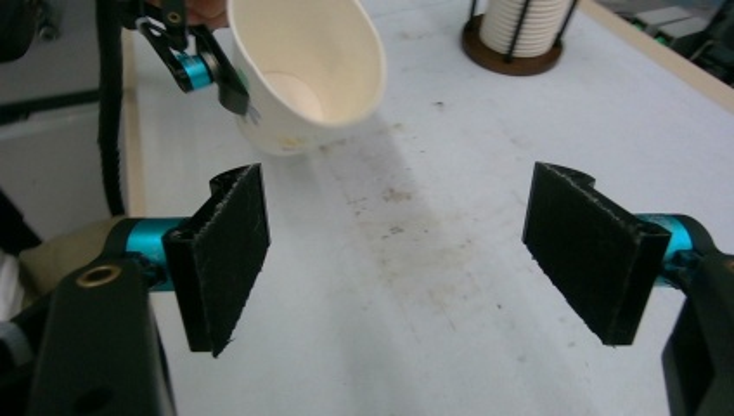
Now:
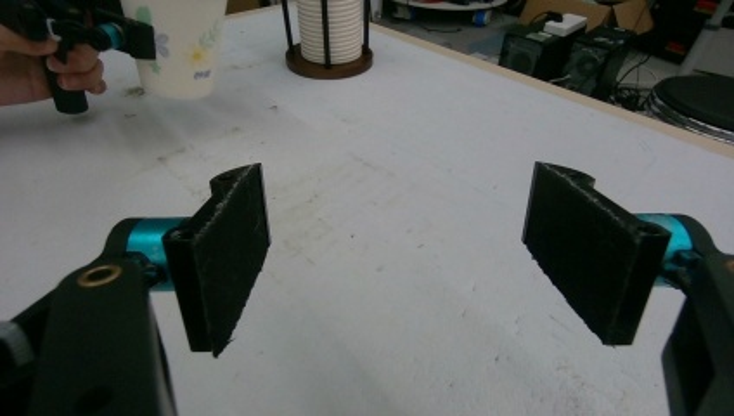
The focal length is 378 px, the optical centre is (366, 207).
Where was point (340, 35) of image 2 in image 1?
[535, 27]
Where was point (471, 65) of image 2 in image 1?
[690, 84]
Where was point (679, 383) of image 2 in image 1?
on the gripper
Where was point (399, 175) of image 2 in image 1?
hidden
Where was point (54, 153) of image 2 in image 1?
[232, 117]
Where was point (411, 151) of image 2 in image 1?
hidden
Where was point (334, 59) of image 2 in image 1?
[519, 52]
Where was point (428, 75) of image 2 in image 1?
[627, 91]
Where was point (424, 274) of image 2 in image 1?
[568, 381]
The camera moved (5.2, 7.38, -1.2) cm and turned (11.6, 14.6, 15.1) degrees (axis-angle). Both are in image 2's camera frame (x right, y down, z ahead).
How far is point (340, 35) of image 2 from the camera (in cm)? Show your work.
Match in image 1: (535, 27)
Lens distortion: small
With the camera's turn undone = (535, 27) rotated by (-11.6, -14.6, -15.1) degrees = (387, 100)
Parallax in y = 100 − 35 = 65 px
Pixels from centre = 100 − 207 = -107 px
Depth = (focal length × move down − pixels from centre × move ahead) / parallax = (378 × 7.38 − (-107) × (-1.2)) / 65 = (2789.64 − 128.4) / 65 = 2661.24 / 65 = 40.9 cm
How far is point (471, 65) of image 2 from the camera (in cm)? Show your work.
Match in image 1: (690, 84)
Lens distortion: small
With the camera's turn undone = (690, 84) rotated by (-11.6, -14.6, -15.1) degrees = (515, 123)
Parallax in y = 123 − 65 = 58 px
Pixels from centre = 123 − 207 = -84 px
Depth = (focal length × move down − pixels from centre × move ahead) / parallax = (378 × 7.38 − (-84) × (-1.2)) / 58 = (2789.64 − 100.8) / 58 = 2688.84 / 58 = 46.4 cm
